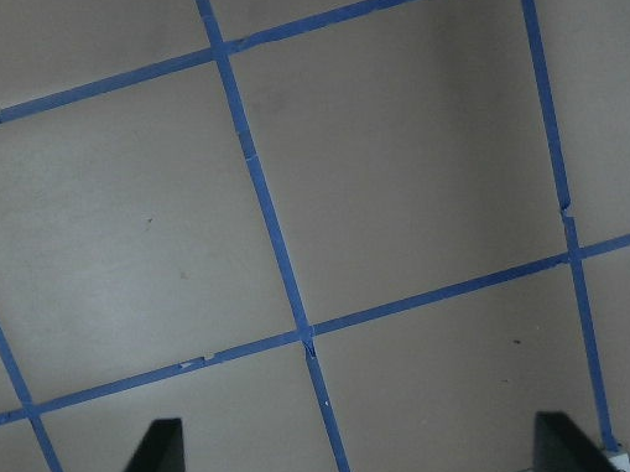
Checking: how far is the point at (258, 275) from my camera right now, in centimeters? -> That's 47.6 centimeters.
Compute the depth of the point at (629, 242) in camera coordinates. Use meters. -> Roughly 0.483 meters.
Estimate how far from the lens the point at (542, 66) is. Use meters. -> Depth: 0.445 meters.
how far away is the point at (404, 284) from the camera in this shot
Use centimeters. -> Estimated at 48.4 centimeters.
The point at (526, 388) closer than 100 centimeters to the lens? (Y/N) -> Y
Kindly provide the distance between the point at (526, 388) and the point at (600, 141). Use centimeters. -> Estimated: 22.3 centimeters.
